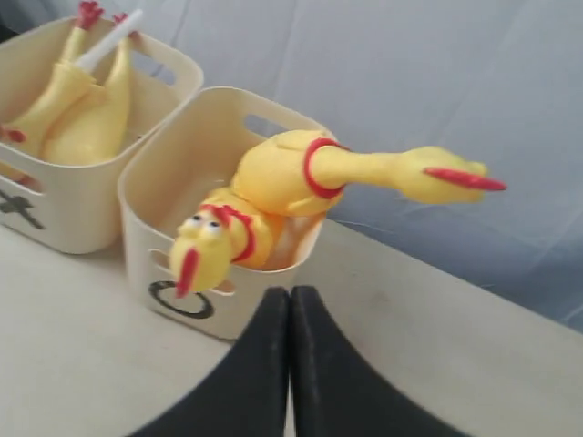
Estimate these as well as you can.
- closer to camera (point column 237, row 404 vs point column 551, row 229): point column 237, row 404
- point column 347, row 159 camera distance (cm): 36.4
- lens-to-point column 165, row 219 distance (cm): 54.3
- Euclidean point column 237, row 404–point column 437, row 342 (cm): 53.4
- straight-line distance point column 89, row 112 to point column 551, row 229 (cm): 65.2
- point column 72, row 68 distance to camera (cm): 49.2
